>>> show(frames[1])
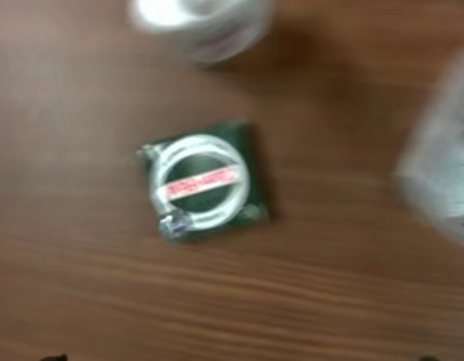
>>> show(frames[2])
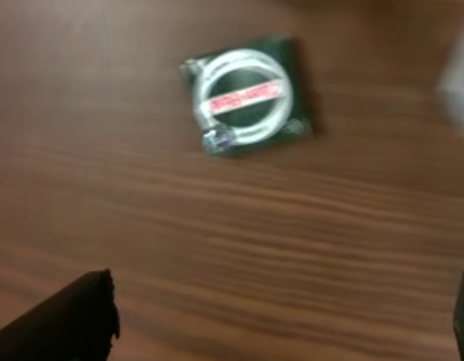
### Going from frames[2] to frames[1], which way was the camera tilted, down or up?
up

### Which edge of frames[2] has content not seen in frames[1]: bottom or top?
bottom

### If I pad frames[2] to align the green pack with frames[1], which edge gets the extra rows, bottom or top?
top

